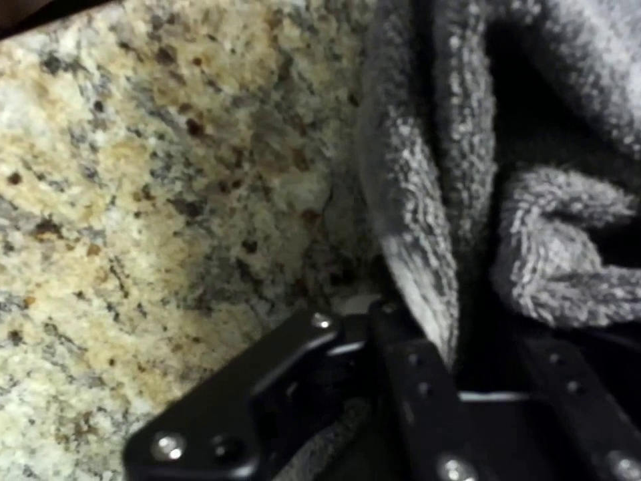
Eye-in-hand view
> Say which is nearer to the lens: the surface at (559, 128) or the granite counter at (109, 200).
The surface at (559, 128).
> distance from camera to the surface at (103, 248)? No need to be exact.
About 16cm.
> What is the depth value of the surface at (218, 218)? No need to be exact.
About 17cm.
> Depth reading at the surface at (171, 244)? No need to be exact.
About 17cm.
> depth of the surface at (190, 383)
No need to be exact.
About 17cm.
